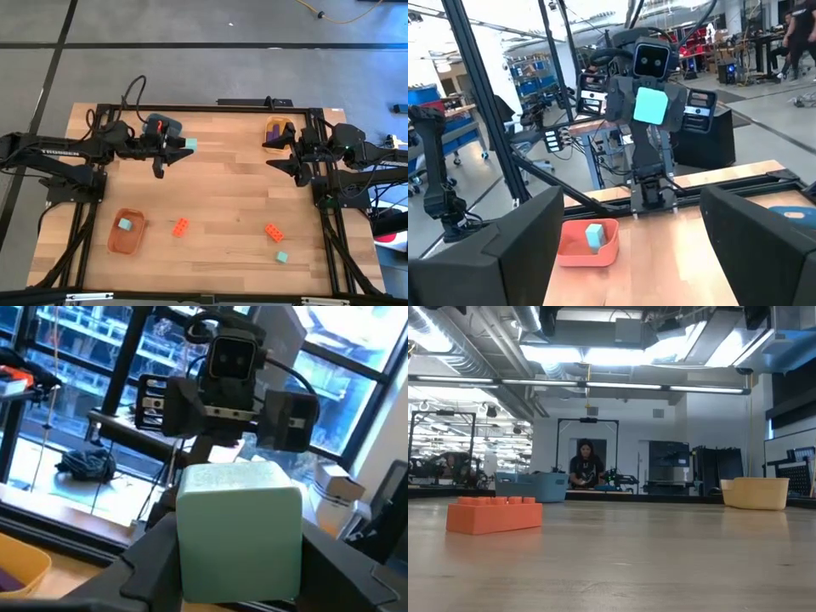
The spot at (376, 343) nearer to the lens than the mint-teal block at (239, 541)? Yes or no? no
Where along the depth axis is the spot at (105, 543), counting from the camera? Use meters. 0.70 meters
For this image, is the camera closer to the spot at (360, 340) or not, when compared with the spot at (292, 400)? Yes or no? no
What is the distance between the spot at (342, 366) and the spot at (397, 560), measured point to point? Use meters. 1.90 meters
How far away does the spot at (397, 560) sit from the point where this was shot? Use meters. 2.27 meters
